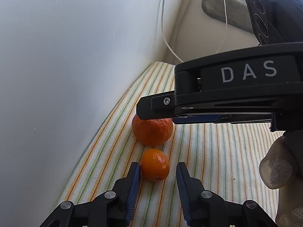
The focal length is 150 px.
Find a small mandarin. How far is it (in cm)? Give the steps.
Position in the image: (155, 165)
Edge pixels: (153, 148), (156, 180)
Size in the image = sqrt((156 - 153)^2 + (180 - 148)^2) = 32 px
Real size: about 2.6 cm
Depth = focal length * real size / size in the image = 150 * 2.6 / 32 = 12.2 cm
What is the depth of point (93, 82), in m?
0.104
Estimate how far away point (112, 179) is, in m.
0.113
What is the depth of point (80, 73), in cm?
8.3
